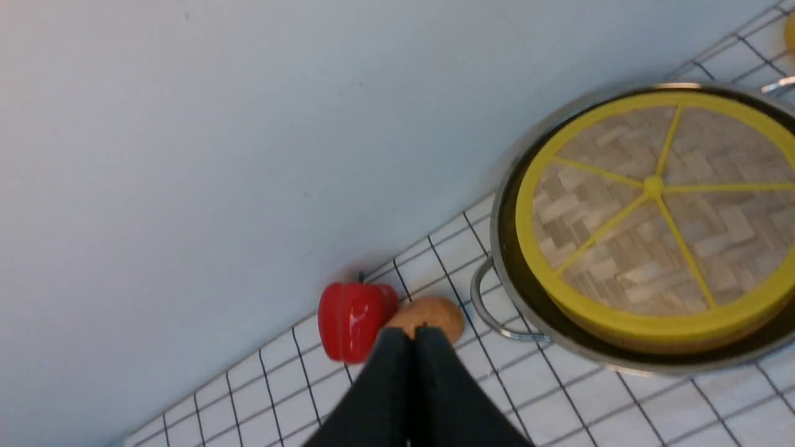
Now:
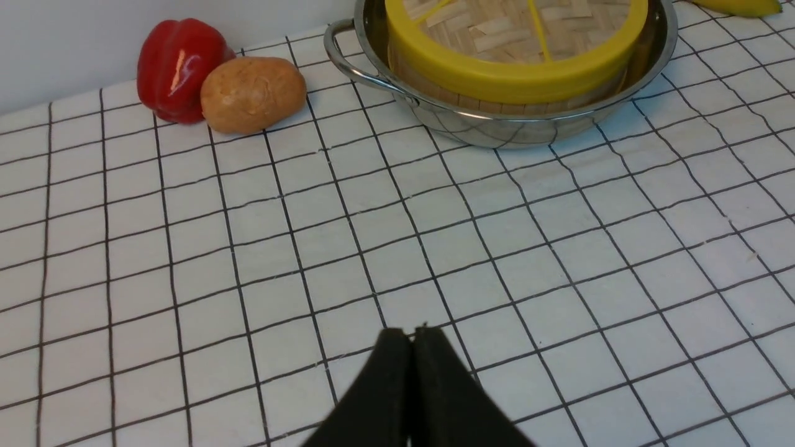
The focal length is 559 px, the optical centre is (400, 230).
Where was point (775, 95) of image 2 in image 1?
out of view
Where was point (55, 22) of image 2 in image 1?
[247, 303]
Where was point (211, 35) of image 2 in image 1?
[371, 293]
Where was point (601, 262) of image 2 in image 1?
out of view
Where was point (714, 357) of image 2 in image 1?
out of view
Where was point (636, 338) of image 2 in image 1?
out of view
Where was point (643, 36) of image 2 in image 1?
out of view
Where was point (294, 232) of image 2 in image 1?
out of view
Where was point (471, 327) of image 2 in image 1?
out of view
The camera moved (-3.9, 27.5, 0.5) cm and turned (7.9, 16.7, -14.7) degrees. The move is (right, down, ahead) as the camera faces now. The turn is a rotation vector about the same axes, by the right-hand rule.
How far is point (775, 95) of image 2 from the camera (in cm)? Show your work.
In image 1: out of view, so can't triangulate
Depth ≈ 51.5 cm
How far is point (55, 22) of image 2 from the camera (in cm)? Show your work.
In image 1: (247, 303)
Lens distortion: small
With the camera's turn undone = (247, 303) rotated by (-7.9, -16.7, 14.7) degrees = (18, 327)
Parallax in y = 327 − 22 = 305 px
Pixels from centre = 327 − 230 = 97 px
Depth = (focal length × move down − pixels from centre × move ahead) / parallax = (559 × 27.5 − 97 × 0.5) / 305 = (15372.5 − 48.5) / 305 = 15324 / 305 = 50.2 cm
